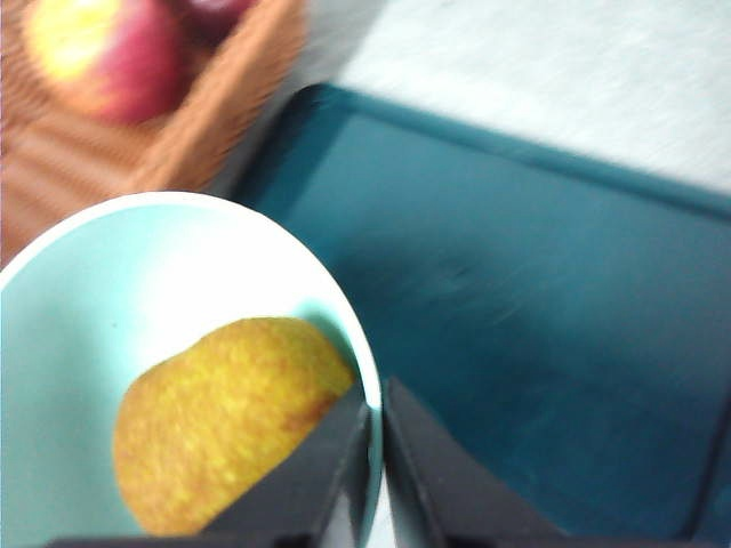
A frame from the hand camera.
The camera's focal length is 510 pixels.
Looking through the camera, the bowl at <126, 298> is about 5.8 inches away.
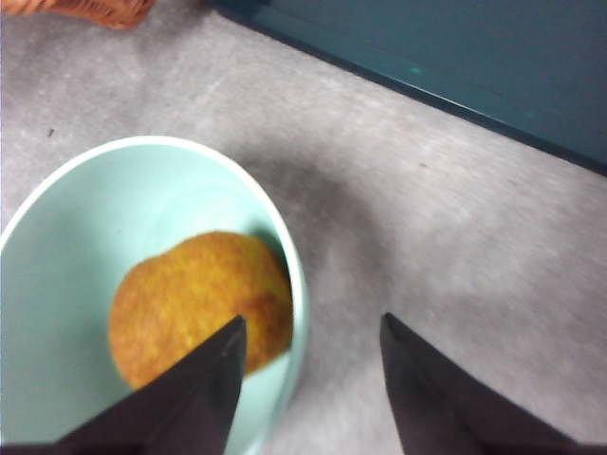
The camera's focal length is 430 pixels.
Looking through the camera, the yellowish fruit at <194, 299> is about 5.4 inches away.
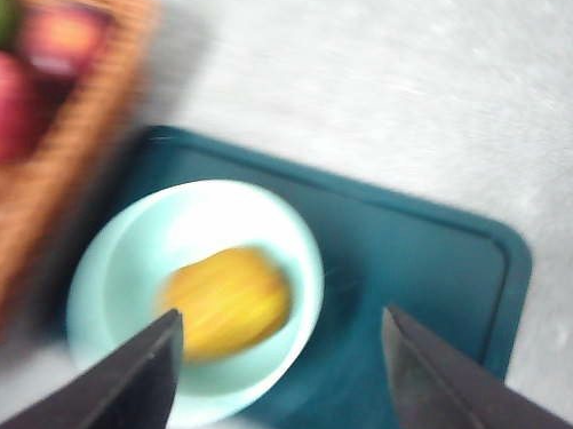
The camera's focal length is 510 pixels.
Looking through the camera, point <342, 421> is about 10.9 inches away.
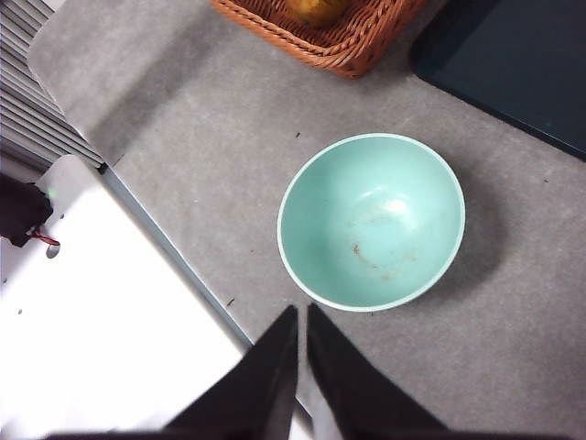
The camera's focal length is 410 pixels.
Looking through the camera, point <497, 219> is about 11.2 inches away.
